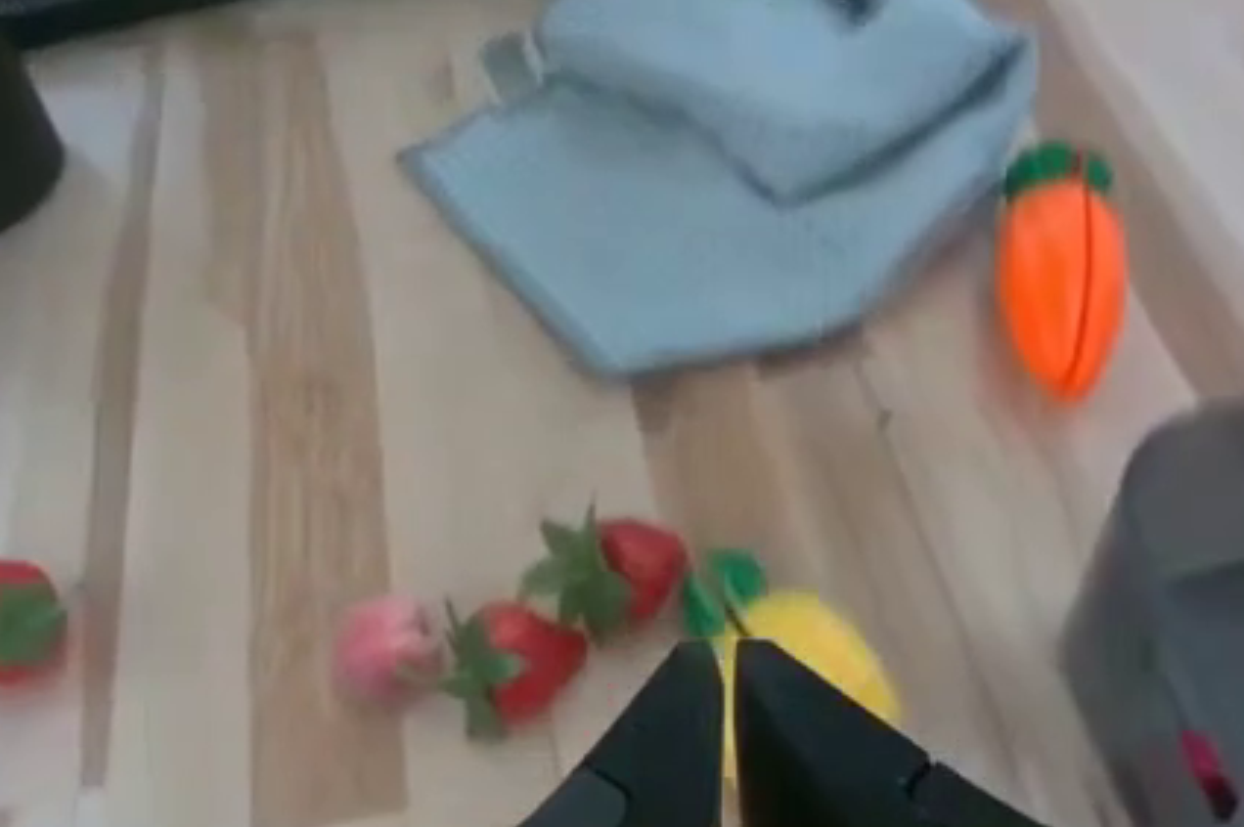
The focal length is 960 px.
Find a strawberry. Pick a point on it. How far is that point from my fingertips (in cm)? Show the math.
Where the fingertips would meet: pixel (727, 676), depth ≈ 10.9 cm
Strawberry: pixel (517, 652), depth ≈ 25.5 cm
Forward = object depth - fingertip depth = 25.5 - 10.9 = 14.6 cm
Right of the fingertips ≈ -4.2 cm
Down from the fingertips ≈ 1.9 cm
Distance = √(forward² + right² + down²) = √(14.6² + (-4.2)² + 1.9²) = 15.3 cm
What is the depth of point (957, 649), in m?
0.272
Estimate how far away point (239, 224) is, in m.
0.387
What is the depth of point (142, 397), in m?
0.349
